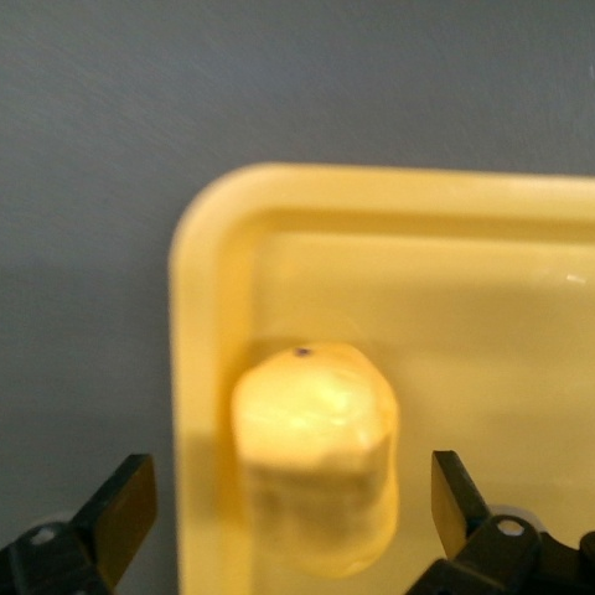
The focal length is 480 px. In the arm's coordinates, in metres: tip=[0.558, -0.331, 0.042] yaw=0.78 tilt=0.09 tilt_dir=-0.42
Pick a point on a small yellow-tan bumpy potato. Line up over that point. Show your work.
Small yellow-tan bumpy potato: at (316, 453)
Going straight down, the gripper lands at: (294, 484)
Offset right in the image: about 0.008 m
Offset up in the image: about 0.013 m
Image right, in the arm's axes = (cos(yaw), sin(yaw)) = (cos(0.78), sin(0.78)) = (0.711, 0.703)
Image up, in the arm's axes = (-sin(yaw), cos(yaw)) = (-0.703, 0.711)
Move = offset right * image right + offset up * image up = 0.008 * (0.711, 0.703) + 0.013 * (-0.703, 0.711) = (-0.003, 0.015) m
Target = tip + move = (0.558, -0.331) + (-0.003, 0.015) = (0.555, -0.316) m
Distance to move = sqrt((-0.003)^2 + 0.015^2) = 0.015 m
Already lined up (within 0.02 m)? 0.015 < 0.02, so yes
